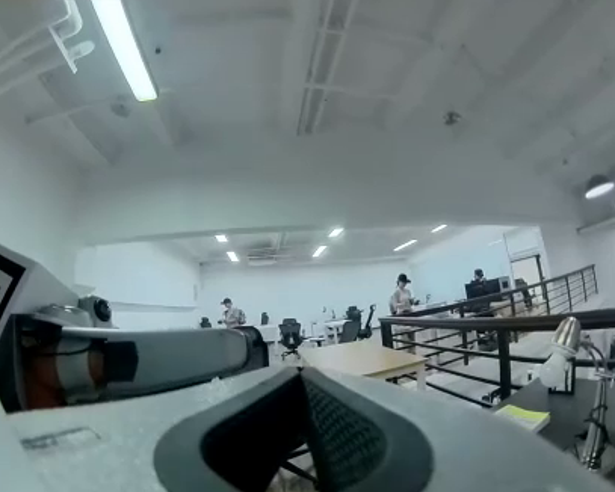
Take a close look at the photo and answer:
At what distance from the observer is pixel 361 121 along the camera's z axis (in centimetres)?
281.1

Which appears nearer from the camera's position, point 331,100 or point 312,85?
point 312,85

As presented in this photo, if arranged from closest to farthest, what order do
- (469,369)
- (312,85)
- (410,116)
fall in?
1. (312,85)
2. (469,369)
3. (410,116)

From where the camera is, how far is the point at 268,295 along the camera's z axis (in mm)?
4984

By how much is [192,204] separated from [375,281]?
14.803 ft

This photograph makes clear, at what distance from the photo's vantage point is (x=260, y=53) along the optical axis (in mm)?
1690

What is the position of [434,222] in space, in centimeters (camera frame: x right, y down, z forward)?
(170.4, -32.0, 284.1)

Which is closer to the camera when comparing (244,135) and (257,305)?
(244,135)

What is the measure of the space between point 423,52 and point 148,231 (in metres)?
3.522

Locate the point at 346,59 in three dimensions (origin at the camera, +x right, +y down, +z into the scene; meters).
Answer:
(0.406, -1.906, 1.948)

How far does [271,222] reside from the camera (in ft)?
7.998

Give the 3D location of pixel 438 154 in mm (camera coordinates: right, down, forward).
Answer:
(1953, -1365, 3013)

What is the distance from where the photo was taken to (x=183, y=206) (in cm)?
229.9

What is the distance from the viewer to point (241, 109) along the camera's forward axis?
227.8cm

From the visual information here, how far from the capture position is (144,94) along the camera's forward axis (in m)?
1.254

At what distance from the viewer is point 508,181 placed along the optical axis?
323.6cm

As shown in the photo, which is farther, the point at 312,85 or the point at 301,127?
the point at 301,127

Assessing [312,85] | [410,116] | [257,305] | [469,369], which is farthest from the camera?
[257,305]

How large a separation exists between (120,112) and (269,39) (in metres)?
1.389

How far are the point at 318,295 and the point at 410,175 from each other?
330.2cm

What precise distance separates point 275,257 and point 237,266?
2.933 ft

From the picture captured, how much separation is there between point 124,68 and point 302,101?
5.446 feet

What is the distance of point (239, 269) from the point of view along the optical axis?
5.029 metres
